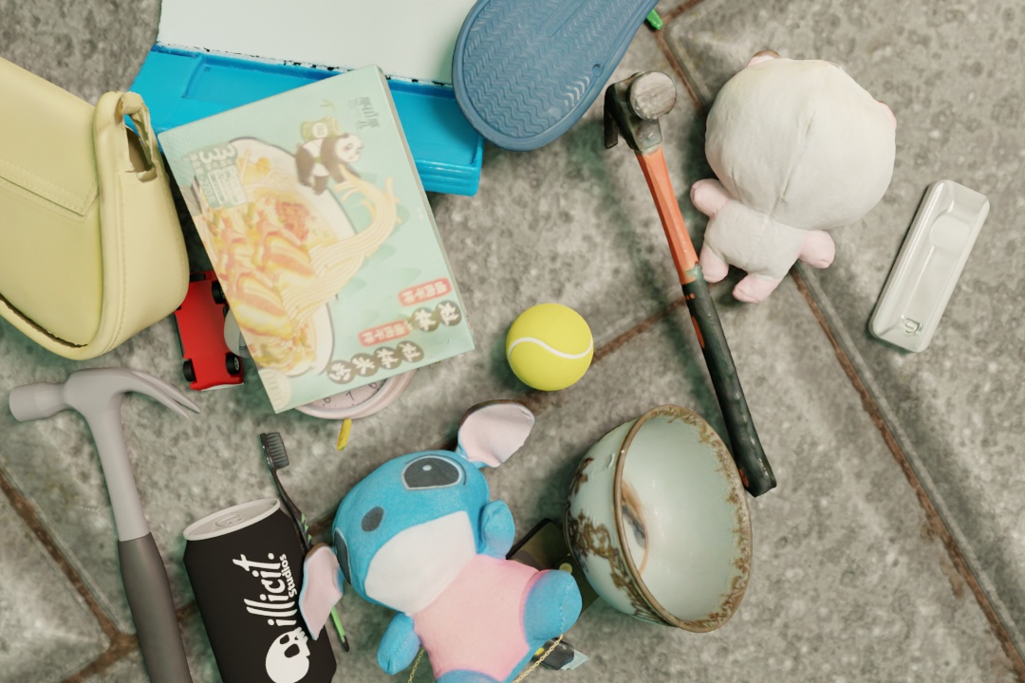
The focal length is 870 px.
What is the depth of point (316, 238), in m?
0.551
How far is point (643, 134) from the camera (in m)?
0.621
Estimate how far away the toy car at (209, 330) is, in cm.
65.3
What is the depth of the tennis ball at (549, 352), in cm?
64.9
